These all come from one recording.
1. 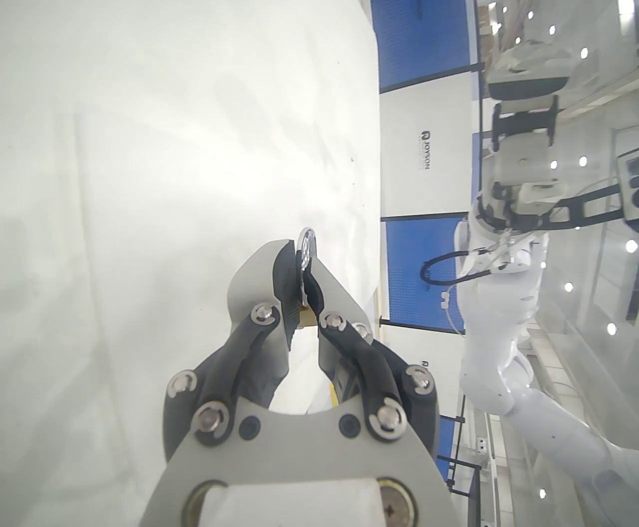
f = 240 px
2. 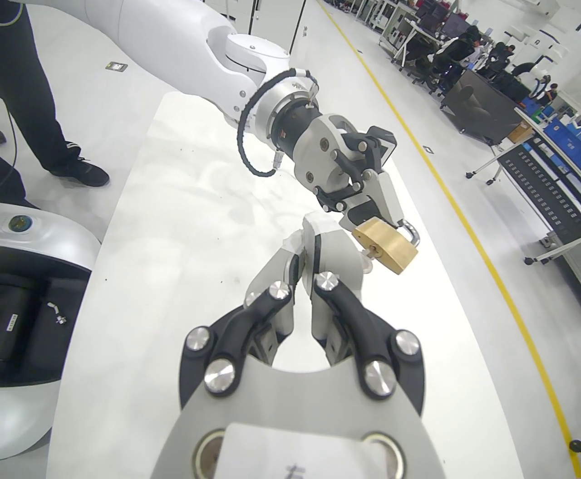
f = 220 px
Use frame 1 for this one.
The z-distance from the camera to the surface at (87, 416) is 9.6 centimetres.
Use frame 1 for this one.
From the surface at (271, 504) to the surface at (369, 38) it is 66.6 centimetres.
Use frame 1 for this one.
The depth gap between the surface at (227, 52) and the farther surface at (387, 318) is 337.8 centimetres.
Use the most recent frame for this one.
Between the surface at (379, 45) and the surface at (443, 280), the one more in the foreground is the surface at (443, 280).
